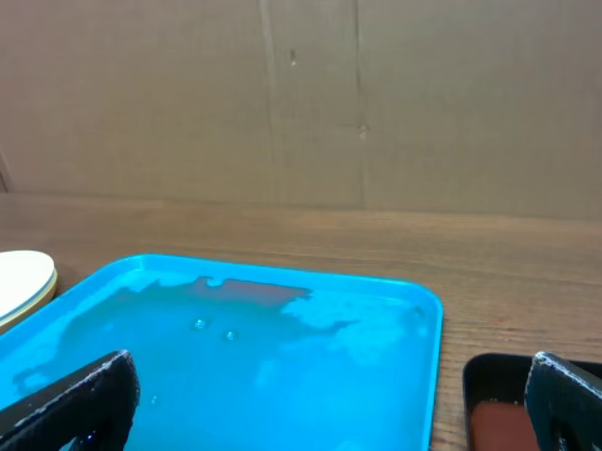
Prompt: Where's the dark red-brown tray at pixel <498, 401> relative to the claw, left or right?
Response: Right, no doubt.

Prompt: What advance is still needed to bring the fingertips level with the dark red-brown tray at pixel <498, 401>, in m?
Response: It's 0.148m.

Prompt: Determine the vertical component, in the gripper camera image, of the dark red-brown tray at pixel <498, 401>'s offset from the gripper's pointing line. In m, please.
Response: Target offset 0.174m down.

